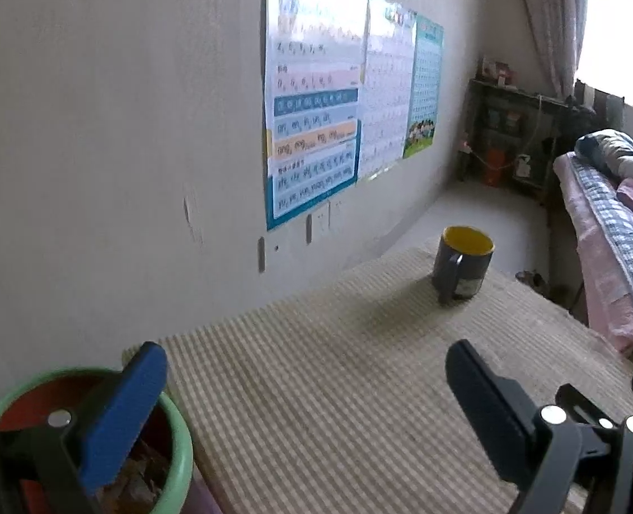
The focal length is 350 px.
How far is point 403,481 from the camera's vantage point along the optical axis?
0.262 m

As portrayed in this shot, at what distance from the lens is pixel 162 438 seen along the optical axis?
33.9cm

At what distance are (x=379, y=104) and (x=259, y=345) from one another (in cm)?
86.1

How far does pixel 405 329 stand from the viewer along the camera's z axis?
0.437 metres

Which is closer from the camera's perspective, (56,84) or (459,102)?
(56,84)

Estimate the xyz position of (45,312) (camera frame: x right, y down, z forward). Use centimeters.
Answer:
(-38.2, 8.1, 37.0)

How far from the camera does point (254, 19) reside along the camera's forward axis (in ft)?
1.609

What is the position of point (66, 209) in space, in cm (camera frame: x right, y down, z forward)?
(-32.7, -6.1, 36.2)

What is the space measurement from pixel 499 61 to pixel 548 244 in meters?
1.490

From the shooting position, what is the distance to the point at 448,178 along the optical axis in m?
2.095

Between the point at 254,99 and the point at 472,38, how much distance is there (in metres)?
1.986

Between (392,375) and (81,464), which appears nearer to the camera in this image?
(81,464)

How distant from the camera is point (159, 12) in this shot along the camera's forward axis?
13.88 inches

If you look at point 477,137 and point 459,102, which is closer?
point 459,102

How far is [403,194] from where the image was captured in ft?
4.689

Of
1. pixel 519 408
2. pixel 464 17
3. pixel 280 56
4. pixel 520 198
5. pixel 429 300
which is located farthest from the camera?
pixel 520 198

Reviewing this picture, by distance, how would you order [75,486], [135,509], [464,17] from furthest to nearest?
[464,17], [135,509], [75,486]

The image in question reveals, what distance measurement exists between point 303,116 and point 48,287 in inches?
23.43

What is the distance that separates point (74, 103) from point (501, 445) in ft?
1.607

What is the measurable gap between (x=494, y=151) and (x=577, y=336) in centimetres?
214.8

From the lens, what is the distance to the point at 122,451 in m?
0.070

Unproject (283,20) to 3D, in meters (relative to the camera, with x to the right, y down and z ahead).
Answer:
(-0.060, -0.450, 0.542)

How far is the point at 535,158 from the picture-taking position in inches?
79.51
